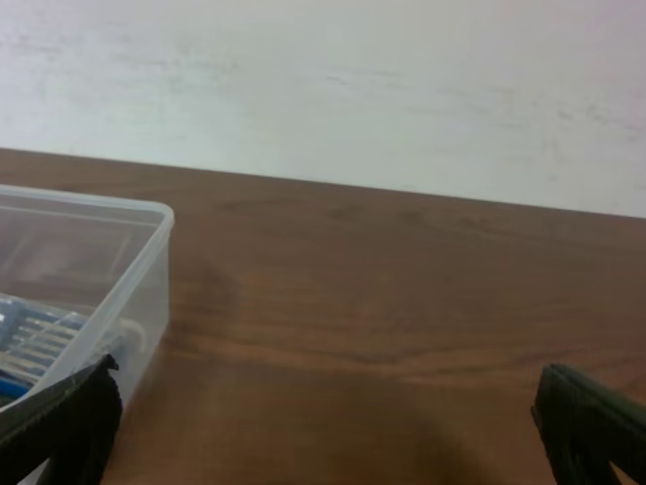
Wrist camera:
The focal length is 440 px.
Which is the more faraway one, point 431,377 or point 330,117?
point 330,117
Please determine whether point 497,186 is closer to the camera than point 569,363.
no
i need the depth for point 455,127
roughly 57.0 centimetres
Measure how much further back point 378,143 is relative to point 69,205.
roughly 27.7 centimetres
